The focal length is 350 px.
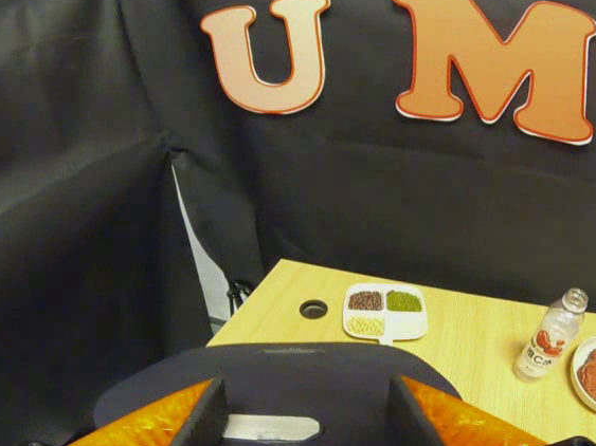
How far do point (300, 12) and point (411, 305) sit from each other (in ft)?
2.314

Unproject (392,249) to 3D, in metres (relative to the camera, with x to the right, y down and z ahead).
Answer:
(0.216, 0.068, 0.751)

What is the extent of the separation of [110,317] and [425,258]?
0.854 meters

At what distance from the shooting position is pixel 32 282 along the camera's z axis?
0.550 metres

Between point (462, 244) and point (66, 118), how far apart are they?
937mm

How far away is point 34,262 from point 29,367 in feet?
0.978

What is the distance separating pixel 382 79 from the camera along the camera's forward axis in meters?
0.563

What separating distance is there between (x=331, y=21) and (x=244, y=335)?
27.79 inches

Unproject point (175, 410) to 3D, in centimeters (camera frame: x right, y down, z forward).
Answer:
(-4.7, 8.0, 10.4)

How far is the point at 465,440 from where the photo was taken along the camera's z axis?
0.255 ft

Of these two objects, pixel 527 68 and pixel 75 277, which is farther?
pixel 75 277

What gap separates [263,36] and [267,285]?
63.8 centimetres

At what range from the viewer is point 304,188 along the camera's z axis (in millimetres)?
795

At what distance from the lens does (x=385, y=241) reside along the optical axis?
749mm

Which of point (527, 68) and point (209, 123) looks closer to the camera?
point (527, 68)

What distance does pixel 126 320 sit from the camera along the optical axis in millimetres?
891

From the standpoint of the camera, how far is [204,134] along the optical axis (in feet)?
3.003

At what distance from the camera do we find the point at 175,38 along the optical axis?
742mm

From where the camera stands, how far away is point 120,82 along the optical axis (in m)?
0.745

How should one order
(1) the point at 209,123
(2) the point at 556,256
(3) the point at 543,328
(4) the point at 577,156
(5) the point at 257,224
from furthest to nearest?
(5) the point at 257,224
(1) the point at 209,123
(2) the point at 556,256
(4) the point at 577,156
(3) the point at 543,328

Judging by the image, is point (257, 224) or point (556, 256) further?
point (257, 224)

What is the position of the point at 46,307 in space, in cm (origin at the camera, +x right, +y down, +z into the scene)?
(-57.7, 20.3, 59.3)

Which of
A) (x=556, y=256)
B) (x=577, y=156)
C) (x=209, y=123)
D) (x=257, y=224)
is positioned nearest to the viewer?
(x=577, y=156)
